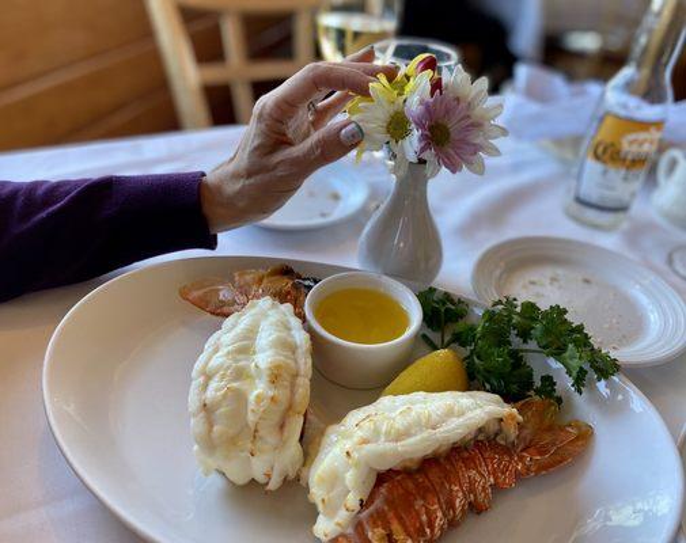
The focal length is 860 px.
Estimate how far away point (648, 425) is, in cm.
51.3
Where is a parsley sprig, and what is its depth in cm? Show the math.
Position in the image: (514, 344)
Opposite edges: (424, 318), (616, 372)
Apparent size = sqrt((616 - 424)^2 + (372 - 318)^2) = 199 px
Physical size ≈ 12.5 cm
Distance from the camera = focal length * physical size / apparent size = 860 * 12.5 / 199 = 54.0 cm
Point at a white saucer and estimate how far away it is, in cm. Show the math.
Position in the image: (323, 200)
Opposite edges: (264, 227), (364, 177)
Apparent size = sqrt((364 - 264)^2 + (227 - 177)^2) = 112 px
Physical size ≈ 9.4 cm
Distance from the camera = focal length * physical size / apparent size = 860 * 9.4 / 112 = 72.2 cm
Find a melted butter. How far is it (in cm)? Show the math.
Position in the image: (362, 315)
Opposite edges: (315, 310), (409, 322)
Apparent size = sqrt((409 - 315)^2 + (322 - 310)^2) = 95 px
Physical size ≈ 6.2 cm
Distance from the camera = focal length * physical size / apparent size = 860 * 6.2 / 95 = 56.1 cm
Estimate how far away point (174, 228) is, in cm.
59.2
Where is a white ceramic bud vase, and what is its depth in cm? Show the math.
Position in the image: (404, 232)
Opposite edges: (398, 277), (412, 163)
Apparent size = sqrt((412 - 398)^2 + (277 - 163)^2) = 115 px
Physical size ≈ 8.0 cm
Distance from the camera = focal length * physical size / apparent size = 860 * 8.0 / 115 = 59.8 cm
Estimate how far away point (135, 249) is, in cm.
58.9
